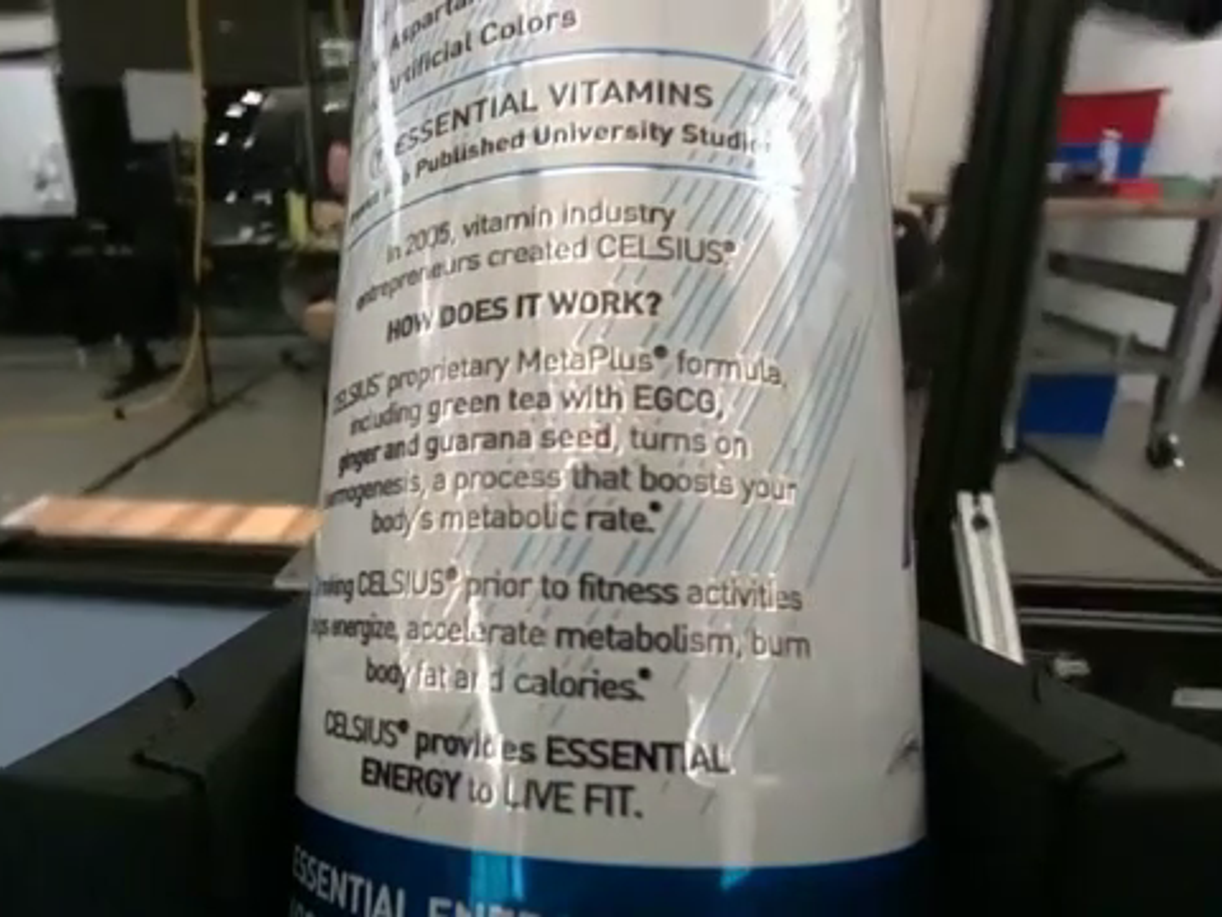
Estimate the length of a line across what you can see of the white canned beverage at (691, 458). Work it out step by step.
True size ≈ 5.2 cm
Endpoints: (324, 458), (902, 458)
Size in the image = 902 − 324 = 578 px
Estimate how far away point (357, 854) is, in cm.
6.4
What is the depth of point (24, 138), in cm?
340.5
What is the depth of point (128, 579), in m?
0.611
